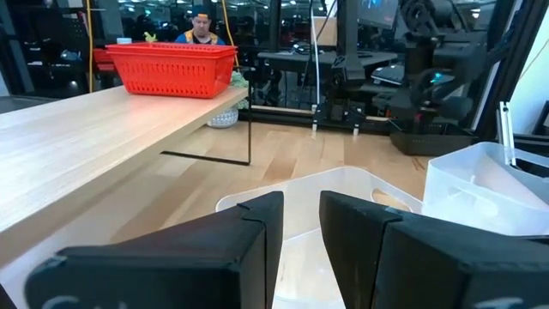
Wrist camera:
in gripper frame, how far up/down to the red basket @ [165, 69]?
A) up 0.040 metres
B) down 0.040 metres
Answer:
A)
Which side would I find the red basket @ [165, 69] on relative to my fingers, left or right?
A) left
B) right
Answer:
A)
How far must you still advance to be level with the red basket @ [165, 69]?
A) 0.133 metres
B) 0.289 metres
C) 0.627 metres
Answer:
B)
